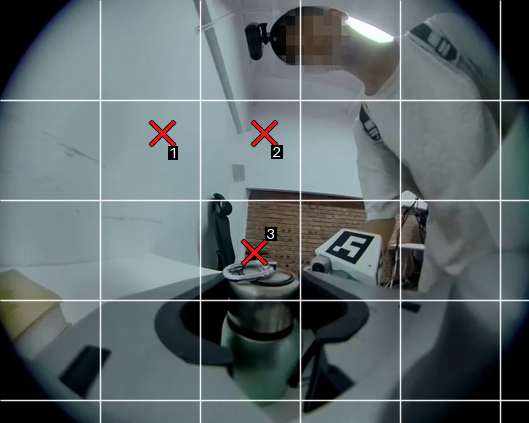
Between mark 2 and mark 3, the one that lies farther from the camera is mark 2.
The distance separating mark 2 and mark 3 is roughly 5.6 ft.
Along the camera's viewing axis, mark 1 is 1.4 ft out.
